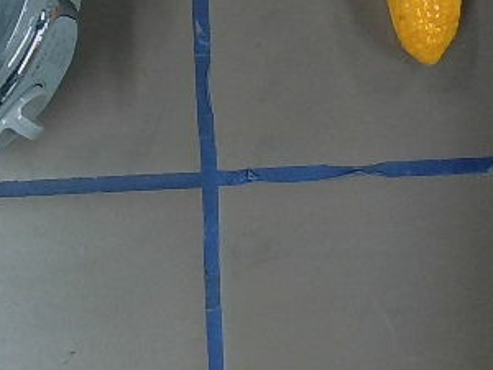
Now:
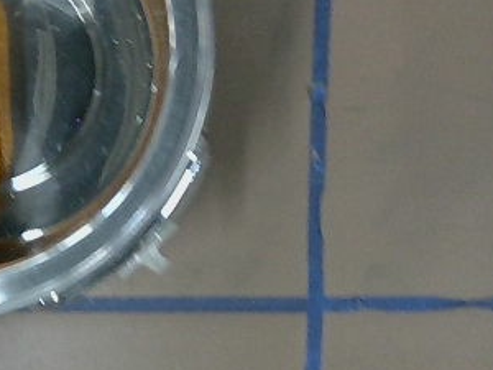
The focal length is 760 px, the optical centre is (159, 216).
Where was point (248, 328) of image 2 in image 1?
[147, 205]
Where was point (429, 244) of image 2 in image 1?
[317, 113]
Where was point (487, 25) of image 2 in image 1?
out of view
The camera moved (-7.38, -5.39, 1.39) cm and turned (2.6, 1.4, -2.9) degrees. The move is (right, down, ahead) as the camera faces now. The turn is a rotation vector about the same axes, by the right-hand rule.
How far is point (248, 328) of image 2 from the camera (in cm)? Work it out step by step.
Same point in image 1: (147, 205)
Lens distortion: small
Without the rotation = (147, 205) rotated by (-2.6, -1.4, 2.9) degrees = (128, 238)
Parallax in x = 128 - 248 = -120 px
Pixels from centre = 128 - 159 = -31 px
Depth = (focal length · move right - pixels from centre · move ahead) / parallax = (760 · (-7.38) - (-31) · 1.39) / (-120) = (-5608.8 - (-43.09)) / (-120) = -5565.71 / (-120) = 46.4 cm
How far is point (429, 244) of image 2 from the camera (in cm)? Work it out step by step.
Same point in image 1: (317, 113)
Lens distortion: small
Without the rotation = (317, 113) rotated by (-2.6, -1.4, 2.9) degrees = (301, 156)
Parallax in x = 301 - 429 = -128 px
Pixels from centre = 301 - 159 = 142 px
Depth = (focal length · move right - pixels from centre · move ahead) / parallax = (760 · (-7.38) - 142 · 1.39) / (-128) = (-5608.8 - 197.38) / (-128) = -5806.18 / (-128) = 45.4 cm
